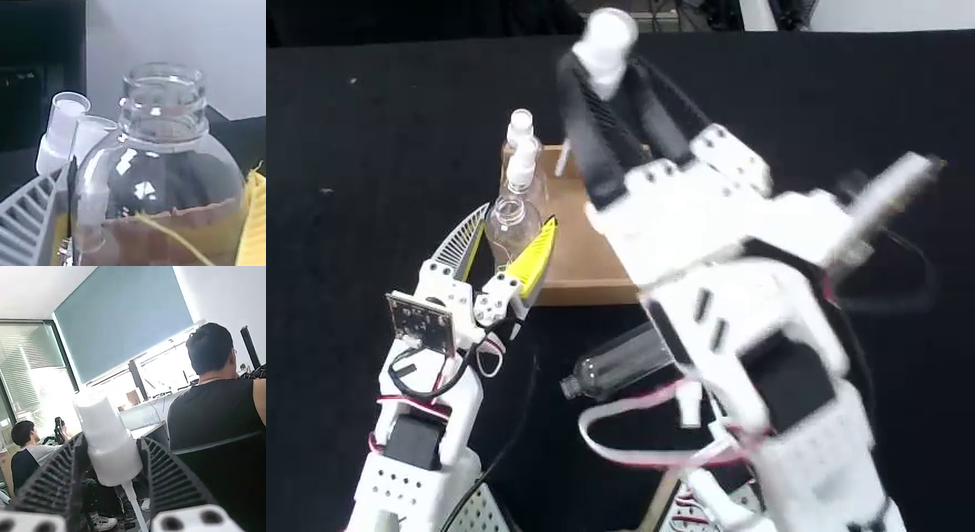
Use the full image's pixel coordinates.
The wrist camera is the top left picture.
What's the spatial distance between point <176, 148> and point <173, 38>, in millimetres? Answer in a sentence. A string stretched from point <176, 148> to point <173, 38> would measure 1462 millimetres.
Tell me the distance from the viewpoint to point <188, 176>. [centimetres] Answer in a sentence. In this image, the depth of point <188, 176> is roughly 10.8 centimetres.
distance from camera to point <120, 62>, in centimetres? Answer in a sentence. The distance from the camera to point <120, 62> is 184.3 centimetres.
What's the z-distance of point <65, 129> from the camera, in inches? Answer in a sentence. The estimated depth of point <65, 129> from the camera is 8.9 inches.
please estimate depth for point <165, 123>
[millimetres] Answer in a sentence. Point <165, 123> is at a depth of 107 millimetres.
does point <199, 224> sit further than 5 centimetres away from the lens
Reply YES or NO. YES
